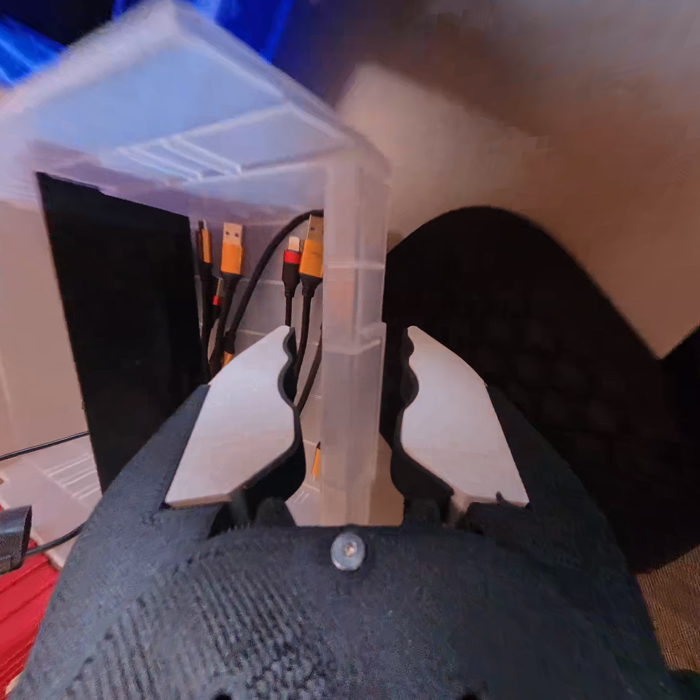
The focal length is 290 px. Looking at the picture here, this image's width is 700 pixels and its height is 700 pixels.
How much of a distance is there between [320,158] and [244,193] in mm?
58

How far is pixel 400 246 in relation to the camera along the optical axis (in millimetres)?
148

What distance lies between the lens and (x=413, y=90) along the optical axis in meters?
0.146

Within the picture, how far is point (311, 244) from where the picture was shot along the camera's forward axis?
0.152 metres

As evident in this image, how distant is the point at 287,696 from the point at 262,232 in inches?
7.62

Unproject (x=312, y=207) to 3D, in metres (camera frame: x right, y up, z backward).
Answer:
(-0.019, 0.074, -0.153)

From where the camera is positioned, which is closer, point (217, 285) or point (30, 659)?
point (30, 659)

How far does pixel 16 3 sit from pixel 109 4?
0.166ft

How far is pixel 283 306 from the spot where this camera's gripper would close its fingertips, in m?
0.064

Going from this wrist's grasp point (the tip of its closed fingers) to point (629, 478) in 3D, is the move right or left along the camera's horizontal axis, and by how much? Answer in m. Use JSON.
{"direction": "right", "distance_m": 0.122}

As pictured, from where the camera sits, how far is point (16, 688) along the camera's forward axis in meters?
0.040

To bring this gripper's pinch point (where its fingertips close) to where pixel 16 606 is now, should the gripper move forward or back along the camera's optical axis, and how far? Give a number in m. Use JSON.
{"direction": "forward", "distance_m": 0.226}

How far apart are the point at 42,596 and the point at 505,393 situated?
0.623 meters

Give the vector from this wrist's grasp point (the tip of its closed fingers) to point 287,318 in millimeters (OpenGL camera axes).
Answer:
(-38, 11, -37)

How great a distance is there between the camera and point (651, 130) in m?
0.116

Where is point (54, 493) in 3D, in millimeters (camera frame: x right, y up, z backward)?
(-210, -102, -209)

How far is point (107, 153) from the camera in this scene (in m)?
0.110

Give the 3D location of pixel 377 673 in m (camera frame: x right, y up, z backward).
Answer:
(0.004, -0.042, -0.038)

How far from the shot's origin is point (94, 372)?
15.9 centimetres

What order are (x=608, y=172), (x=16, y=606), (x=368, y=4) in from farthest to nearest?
1. (x=16, y=606)
2. (x=368, y=4)
3. (x=608, y=172)

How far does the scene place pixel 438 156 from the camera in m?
0.147

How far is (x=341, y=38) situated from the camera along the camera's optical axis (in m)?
0.153

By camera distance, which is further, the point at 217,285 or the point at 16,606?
the point at 16,606

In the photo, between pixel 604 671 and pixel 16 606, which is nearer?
pixel 604 671

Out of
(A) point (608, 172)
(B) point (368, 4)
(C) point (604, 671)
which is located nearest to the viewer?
(C) point (604, 671)

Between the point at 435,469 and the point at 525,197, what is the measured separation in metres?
0.136

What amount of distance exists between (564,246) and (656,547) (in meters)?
0.142
